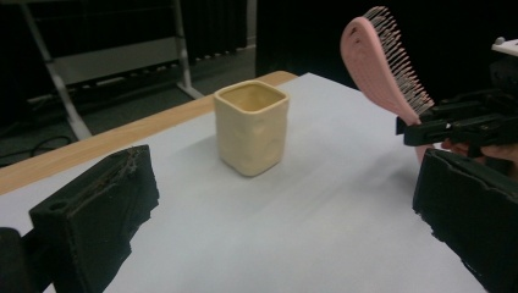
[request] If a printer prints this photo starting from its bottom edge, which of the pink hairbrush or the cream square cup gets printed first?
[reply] the cream square cup
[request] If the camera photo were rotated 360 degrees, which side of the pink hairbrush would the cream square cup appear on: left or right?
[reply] left
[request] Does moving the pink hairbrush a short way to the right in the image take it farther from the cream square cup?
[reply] yes
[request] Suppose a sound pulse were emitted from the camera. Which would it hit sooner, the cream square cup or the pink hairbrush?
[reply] the pink hairbrush
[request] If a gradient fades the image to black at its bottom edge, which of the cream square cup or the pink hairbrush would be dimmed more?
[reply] the cream square cup
